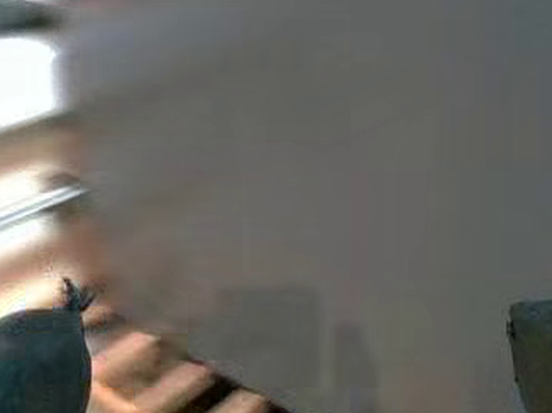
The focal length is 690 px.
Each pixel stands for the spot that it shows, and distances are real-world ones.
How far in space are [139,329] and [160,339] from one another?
0.71 inches

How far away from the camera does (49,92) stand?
15.64 inches

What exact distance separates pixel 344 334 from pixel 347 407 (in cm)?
4.5

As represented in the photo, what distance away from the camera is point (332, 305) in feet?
1.132

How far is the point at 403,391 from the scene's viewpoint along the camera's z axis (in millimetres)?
334

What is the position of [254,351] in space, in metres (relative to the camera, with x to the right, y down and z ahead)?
(-0.013, 0.084, 0.397)

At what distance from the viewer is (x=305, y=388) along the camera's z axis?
14.94 inches

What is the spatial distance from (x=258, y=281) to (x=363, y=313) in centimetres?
6.7

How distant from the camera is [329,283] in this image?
34.1cm

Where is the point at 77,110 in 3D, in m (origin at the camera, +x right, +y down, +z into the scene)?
(-0.123, -0.058, 0.425)

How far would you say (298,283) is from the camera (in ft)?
1.167

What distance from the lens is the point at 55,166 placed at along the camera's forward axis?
16.53 inches

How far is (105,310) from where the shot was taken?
0.481 meters

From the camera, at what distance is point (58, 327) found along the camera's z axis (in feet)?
0.283

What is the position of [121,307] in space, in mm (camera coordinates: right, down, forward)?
(-109, 71, 475)
